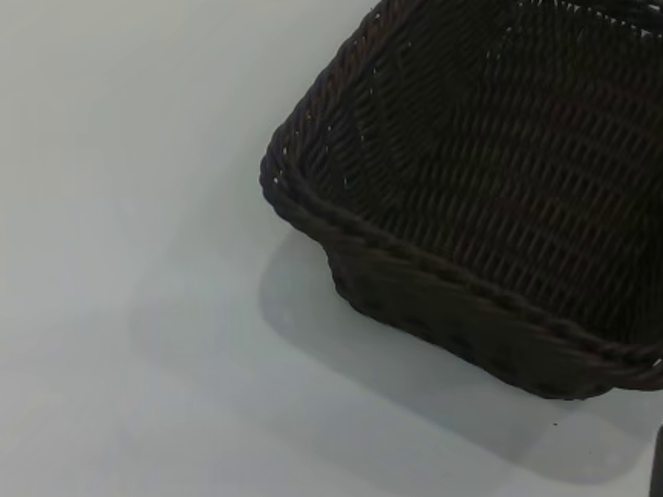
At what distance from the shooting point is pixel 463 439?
45.3 cm

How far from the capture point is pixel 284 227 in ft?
1.719

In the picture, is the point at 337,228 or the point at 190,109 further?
the point at 190,109

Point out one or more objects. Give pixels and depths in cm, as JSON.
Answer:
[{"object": "black basket", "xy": [570, 164], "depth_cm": 51.2}]

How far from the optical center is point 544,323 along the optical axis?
372 mm

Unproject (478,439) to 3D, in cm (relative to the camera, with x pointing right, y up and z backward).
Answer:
(7.2, -9.4, -45.3)

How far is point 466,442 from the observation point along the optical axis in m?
0.452

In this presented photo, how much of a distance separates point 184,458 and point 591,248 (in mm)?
231

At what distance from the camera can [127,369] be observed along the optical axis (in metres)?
0.479

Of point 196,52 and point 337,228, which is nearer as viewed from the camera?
point 337,228

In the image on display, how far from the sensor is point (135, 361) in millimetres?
481

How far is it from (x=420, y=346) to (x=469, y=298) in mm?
102

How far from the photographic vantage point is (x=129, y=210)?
533 millimetres

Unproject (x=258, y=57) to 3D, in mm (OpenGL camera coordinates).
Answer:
(-46, 120, -595)

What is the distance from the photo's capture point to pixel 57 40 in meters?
0.606

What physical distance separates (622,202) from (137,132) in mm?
281

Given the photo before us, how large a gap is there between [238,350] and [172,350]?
0.110 feet
